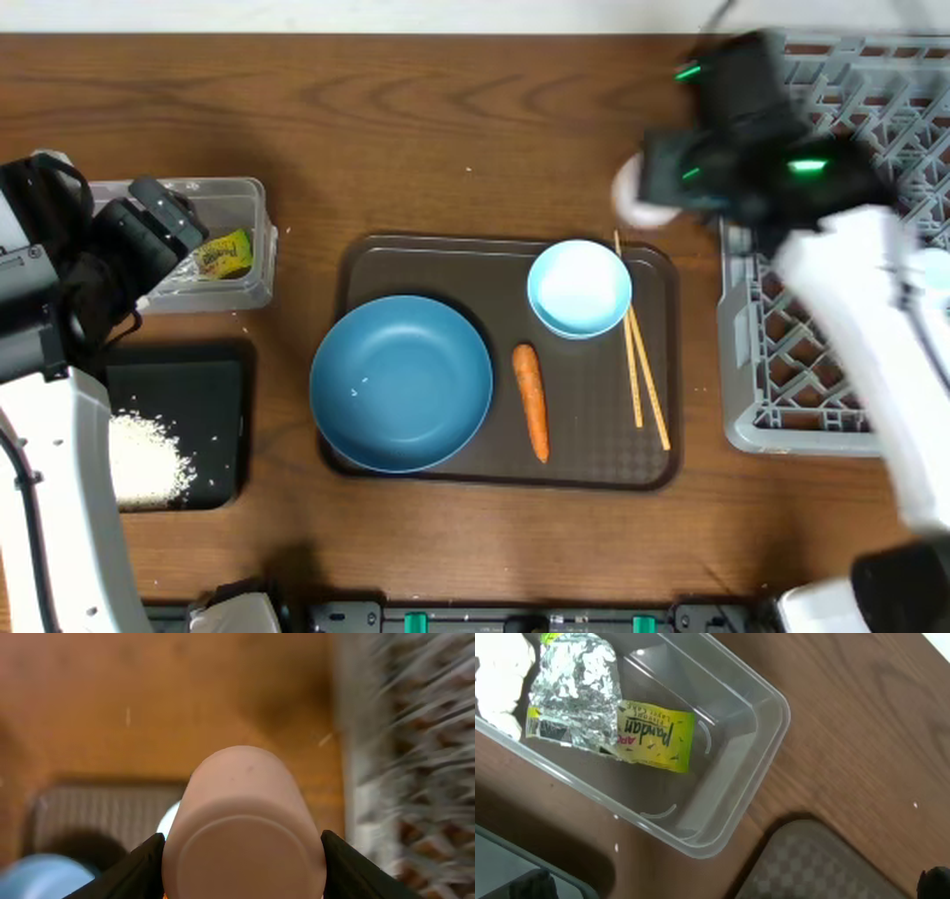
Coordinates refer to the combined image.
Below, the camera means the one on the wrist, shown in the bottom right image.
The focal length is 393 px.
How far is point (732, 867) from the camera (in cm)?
35.4
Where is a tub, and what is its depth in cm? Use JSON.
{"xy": [751, 704], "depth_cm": 30.6}
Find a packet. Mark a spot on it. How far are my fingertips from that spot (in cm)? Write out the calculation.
Where the fingertips would meet: at (731, 890), depth ≈ 9.5 cm
Packet: at (655, 738), depth ≈ 33.0 cm
Ahead = object depth - fingertip depth = 33.0 - 9.5 = 23.5 cm
Right of the fingertips ≈ -6.7 cm
Down from the fingertips ≈ -4.5 cm
Straight-line distance = √(ahead² + right² + down²) = √(23.5² + (-6.7)² + (-4.5)²) = 24.8 cm
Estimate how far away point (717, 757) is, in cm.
35.7
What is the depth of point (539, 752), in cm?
29.8
